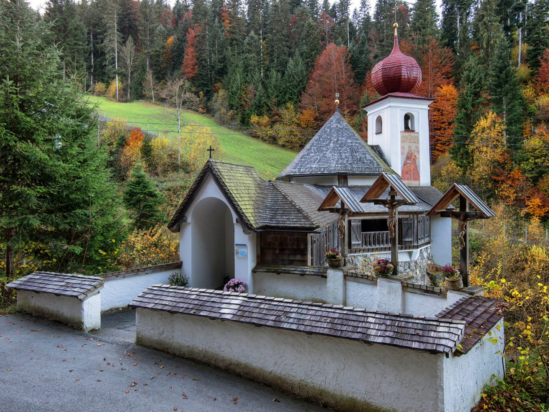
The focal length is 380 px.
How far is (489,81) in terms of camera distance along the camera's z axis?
31.1 m

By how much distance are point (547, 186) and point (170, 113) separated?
111 ft

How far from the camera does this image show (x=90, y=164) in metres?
10.5

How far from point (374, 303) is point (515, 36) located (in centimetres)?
4051

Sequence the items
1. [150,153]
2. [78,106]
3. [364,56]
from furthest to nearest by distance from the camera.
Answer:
[364,56] > [150,153] > [78,106]

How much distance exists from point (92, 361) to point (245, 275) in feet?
15.0

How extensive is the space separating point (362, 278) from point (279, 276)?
8.14 feet

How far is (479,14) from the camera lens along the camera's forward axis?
36.5 m

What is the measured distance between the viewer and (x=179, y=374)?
5.65m

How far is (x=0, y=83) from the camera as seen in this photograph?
9251mm

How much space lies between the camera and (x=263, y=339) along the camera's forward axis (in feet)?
18.0

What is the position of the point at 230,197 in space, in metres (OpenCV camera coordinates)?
(-1.14, -0.21, 9.81)

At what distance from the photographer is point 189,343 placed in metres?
6.25

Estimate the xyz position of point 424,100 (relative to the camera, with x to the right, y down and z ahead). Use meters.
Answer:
(7.55, -5.35, 19.34)

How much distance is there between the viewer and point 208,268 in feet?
37.9

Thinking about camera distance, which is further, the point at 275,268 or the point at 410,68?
the point at 410,68

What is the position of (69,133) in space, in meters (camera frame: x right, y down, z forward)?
(-5.58, -1.99, 10.22)

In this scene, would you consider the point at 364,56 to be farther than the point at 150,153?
Yes

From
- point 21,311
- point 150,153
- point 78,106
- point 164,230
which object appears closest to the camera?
point 21,311

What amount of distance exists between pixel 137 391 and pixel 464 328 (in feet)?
14.0

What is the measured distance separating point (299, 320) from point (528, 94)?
34077mm

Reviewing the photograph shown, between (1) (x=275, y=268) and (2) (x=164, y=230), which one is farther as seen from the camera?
(2) (x=164, y=230)

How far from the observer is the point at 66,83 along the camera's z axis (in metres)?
10.4
